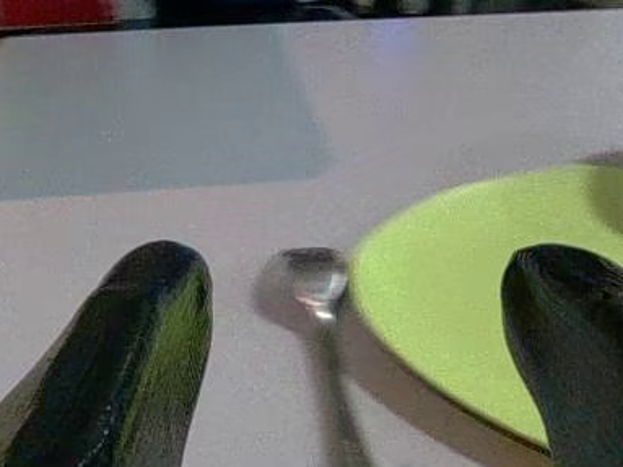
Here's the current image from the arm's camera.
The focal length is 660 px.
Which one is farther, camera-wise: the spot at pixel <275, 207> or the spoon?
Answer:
The spot at pixel <275, 207>.
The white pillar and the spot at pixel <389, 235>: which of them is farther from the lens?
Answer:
White pillar not visible.
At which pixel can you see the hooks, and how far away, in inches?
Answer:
Can't see any hooks.
